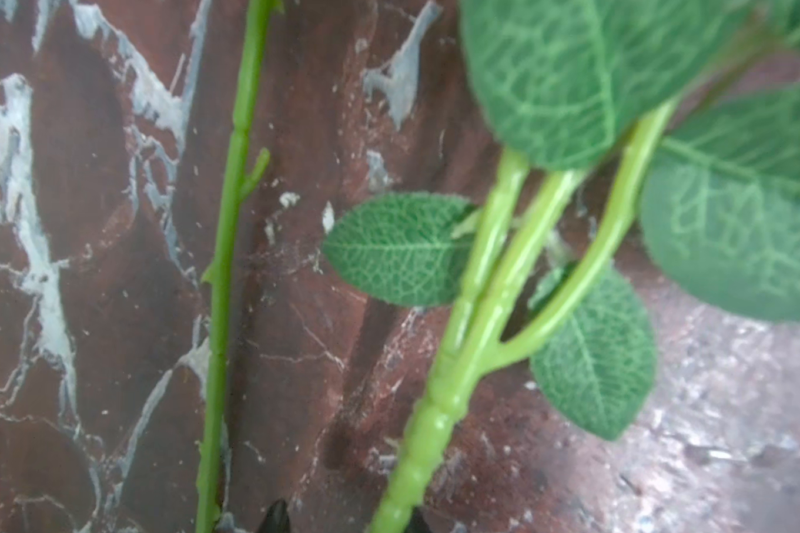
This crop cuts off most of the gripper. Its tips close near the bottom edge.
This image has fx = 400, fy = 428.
(1) Please say if the thinner stem at pixel (223, 282) is on the left or right of the tool.
Solution: Easy: left.
(2) In the wrist camera, up or down from the end effector centerline, how far is the thinner stem at pixel (223, 282) (mm)?
Solution: Around 39 mm up, I think.
(3) how far is the thinner stem at pixel (223, 282) in front of gripper along the direction its pointing
Measure in mm.
Solution: Roughly 40 mm.
